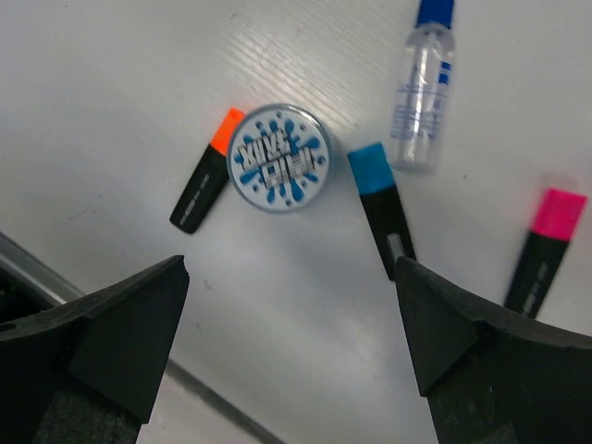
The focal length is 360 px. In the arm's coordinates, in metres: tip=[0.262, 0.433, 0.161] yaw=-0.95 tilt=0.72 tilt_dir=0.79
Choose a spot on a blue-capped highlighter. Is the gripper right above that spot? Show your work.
Blue-capped highlighter: at (373, 175)
Where the gripper would land: (325, 216)
Gap right in the picture ≈ 0.035 m
Gap up in the picture ≈ 0.032 m
Picture right, in the arm's axes = (cos(yaw), sin(yaw)) = (cos(-0.95), sin(-0.95)) = (0.582, -0.813)
Picture up, in the arm's axes = (-sin(yaw), cos(yaw)) = (0.813, 0.582)
Move = gap right × picture right + gap up × picture up = 0.035 × (0.582, -0.813) + 0.032 × (0.813, 0.582) = (0.046, -0.010) m
Goal = tip + move = (0.262, 0.433) + (0.046, -0.010) = (0.308, 0.423) m
Length of the move = √(0.046² + (-0.010)²) = 0.047 m
Lined up (within 0.02 m)? 0.047 ≥ 0.02, so no
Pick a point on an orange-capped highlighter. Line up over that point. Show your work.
Orange-capped highlighter: at (208, 179)
Where the gripper would land: (325, 216)
Gap right in the picture ≈ -0.087 m
Gap up in the picture ≈ 0.028 m
Picture right, in the arm's axes = (cos(yaw), sin(yaw)) = (cos(-0.95), sin(-0.95)) = (0.582, -0.813)
Picture up, in the arm's axes = (-sin(yaw), cos(yaw)) = (0.813, 0.582)
Move = gap right × picture right + gap up × picture up = -0.087 × (0.582, -0.813) + 0.028 × (0.813, 0.582) = (-0.028, 0.087) m
Goal = tip + move = (0.262, 0.433) + (-0.028, 0.087) = (0.234, 0.520) m
Length of the move = √((-0.028)² + 0.087²) = 0.091 m
Lined up before the move (within 0.02 m)? 0.091 ≥ 0.02, so no
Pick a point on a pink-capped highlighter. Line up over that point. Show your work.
Pink-capped highlighter: at (553, 226)
Where the gripper would land: (325, 216)
Gap right in the picture ≈ 0.161 m
Gap up in the picture ≈ -0.002 m
Picture right, in the arm's axes = (cos(yaw), sin(yaw)) = (cos(-0.95), sin(-0.95)) = (0.582, -0.813)
Picture up, in the arm's axes = (-sin(yaw), cos(yaw)) = (0.813, 0.582)
Move = gap right × picture right + gap up × picture up = 0.161 × (0.582, -0.813) + (-0.002) × (0.813, 0.582) = (0.092, -0.132) m
Goal = tip + move = (0.262, 0.433) + (0.092, -0.132) = (0.354, 0.301) m
Length of the move = √(0.092² + (-0.132)²) = 0.161 m
Lined up before the move (within 0.02 m)? 0.161 ≥ 0.02, so no
